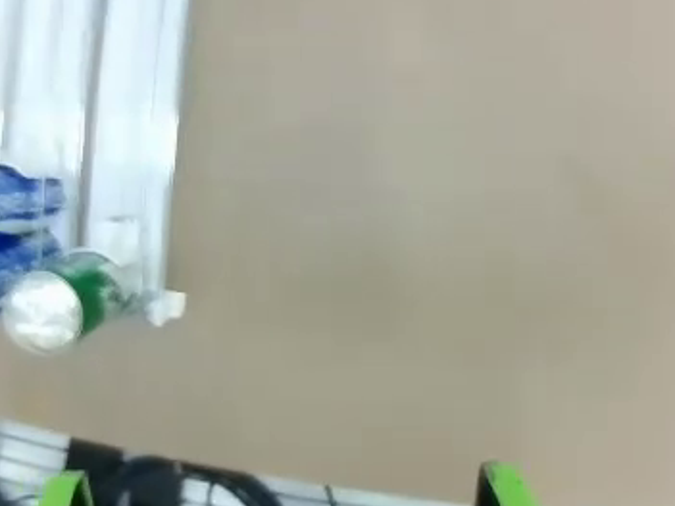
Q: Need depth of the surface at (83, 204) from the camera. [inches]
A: About 20.4 inches.
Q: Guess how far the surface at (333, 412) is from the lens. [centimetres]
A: That's 53.4 centimetres.
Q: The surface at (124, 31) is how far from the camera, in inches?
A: It's roughly 19.5 inches from the lens.
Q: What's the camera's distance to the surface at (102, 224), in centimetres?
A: I'd estimate 51.2 centimetres.
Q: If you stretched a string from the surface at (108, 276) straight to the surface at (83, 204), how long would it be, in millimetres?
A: They're about 106 millimetres apart.
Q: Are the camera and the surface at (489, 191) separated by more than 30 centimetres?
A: Yes
